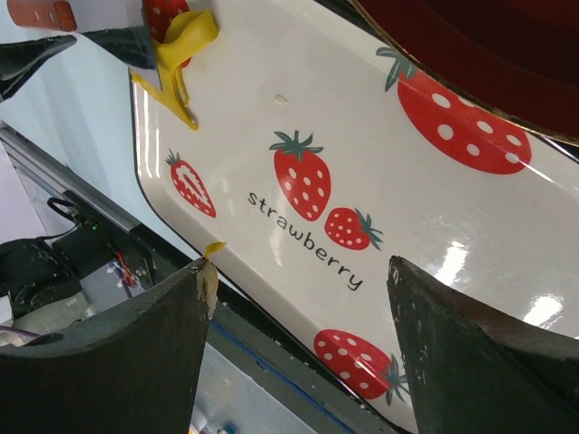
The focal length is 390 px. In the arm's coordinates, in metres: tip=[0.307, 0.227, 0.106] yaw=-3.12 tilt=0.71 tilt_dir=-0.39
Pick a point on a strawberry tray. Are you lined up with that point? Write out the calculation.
Strawberry tray: pixel (342, 168)
Spot straight below the gripper: (405, 173)
Error right in the picture ~ -0.038 m
Error up in the picture ~ -0.011 m
Picture right, in the arm's axes = (cos(yaw), sin(yaw)) = (cos(-3.12), sin(-3.12)) = (-1.000, -0.022)
Picture up, in the arm's axes = (-sin(yaw), cos(yaw)) = (0.022, -1.000)
Move = error right * picture right + error up * picture up = -0.038 * (-1.000, -0.022) + (-0.011) * (0.022, -1.000) = (0.038, 0.012) m
Target = tip + move = (0.307, 0.227) + (0.038, 0.012) = (0.345, 0.239) m
Length of the move = sqrt(0.038**2 + 0.012**2) = 0.040 m
Lined up (within 0.02 m)? 0.040 >= 0.02, so no
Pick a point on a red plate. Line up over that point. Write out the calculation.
Red plate: pixel (566, 61)
Spot straight below the gripper: (405, 173)
Error right in the picture ~ 0.054 m
Error up in the picture ~ 0.065 m
Picture right, in the arm's axes = (cos(yaw), sin(yaw)) = (cos(-3.12), sin(-3.12)) = (-1.000, -0.022)
Picture up, in the arm's axes = (-sin(yaw), cos(yaw)) = (0.022, -1.000)
Move = error right * picture right + error up * picture up = 0.054 * (-1.000, -0.022) + 0.065 * (0.022, -1.000) = (-0.053, -0.066) m
Target = tip + move = (0.307, 0.227) + (-0.053, -0.066) = (0.254, 0.161) m
Length of the move = sqrt((-0.053)**2 + (-0.066)**2) = 0.085 m
Lined up to begin with (within 0.02 m)? 0.085 >= 0.02, so no
